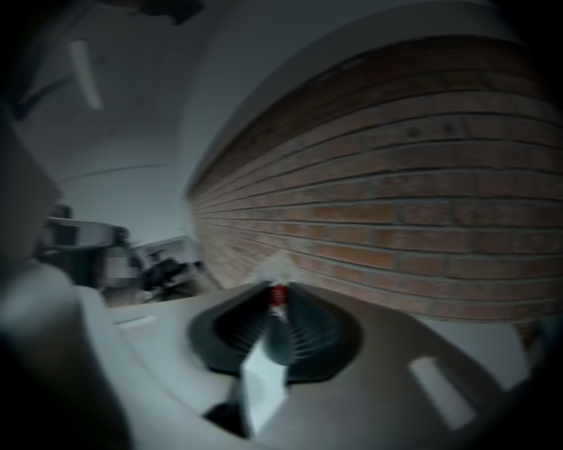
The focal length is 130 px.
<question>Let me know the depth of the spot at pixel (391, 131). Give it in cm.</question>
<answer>Roughly 19.4 cm</answer>
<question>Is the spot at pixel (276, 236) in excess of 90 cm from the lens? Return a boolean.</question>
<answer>False</answer>
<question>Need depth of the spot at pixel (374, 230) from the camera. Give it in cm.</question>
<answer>Roughly 26.3 cm</answer>
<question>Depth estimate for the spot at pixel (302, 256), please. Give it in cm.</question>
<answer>Roughly 43.4 cm</answer>
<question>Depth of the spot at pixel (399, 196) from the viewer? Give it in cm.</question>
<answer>Roughly 21.3 cm</answer>
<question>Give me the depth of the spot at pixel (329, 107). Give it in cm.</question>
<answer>Roughly 27.2 cm</answer>
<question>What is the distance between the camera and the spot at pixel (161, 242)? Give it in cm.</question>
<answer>Roughly 150.9 cm</answer>
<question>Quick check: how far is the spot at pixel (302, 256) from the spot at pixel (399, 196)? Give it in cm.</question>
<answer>Roughly 32.8 cm</answer>
